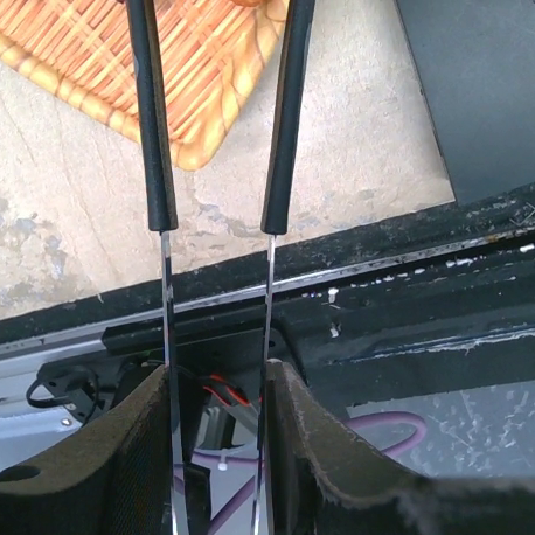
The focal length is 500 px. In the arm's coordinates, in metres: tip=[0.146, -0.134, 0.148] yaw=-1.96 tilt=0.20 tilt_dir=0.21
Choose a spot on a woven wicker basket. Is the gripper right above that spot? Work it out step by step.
Woven wicker basket: pixel (58, 40)
Spot straight below the gripper: (268, 159)
Offset right in the image ≈ -0.089 m
Offset up in the image ≈ 0.060 m
Image right, in the arm's axes = (cos(yaw), sin(yaw)) = (cos(-1.96), sin(-1.96)) = (-0.379, -0.925)
Image up, in the arm's axes = (-sin(yaw), cos(yaw)) = (0.925, -0.379)
Move = offset right × image right + offset up × image up = -0.089 × (-0.379, -0.925) + 0.060 × (0.925, -0.379) = (0.089, 0.060) m
New position = tip + move = (0.146, -0.134) + (0.089, 0.060) = (0.235, -0.074) m
Distance to move = √(0.089² + 0.060²) = 0.107 m
Lined up (within 0.02 m)? 0.107 ≥ 0.02, so no
